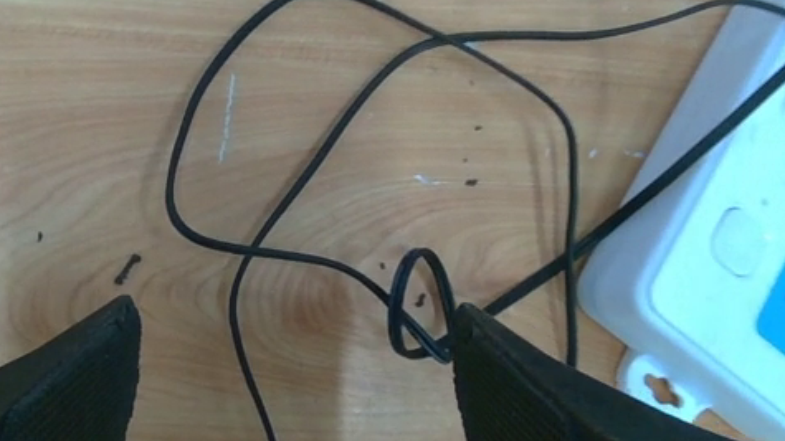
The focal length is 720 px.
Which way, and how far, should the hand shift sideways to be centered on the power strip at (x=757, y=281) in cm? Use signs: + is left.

-12

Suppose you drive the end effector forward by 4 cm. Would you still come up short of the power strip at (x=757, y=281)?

no

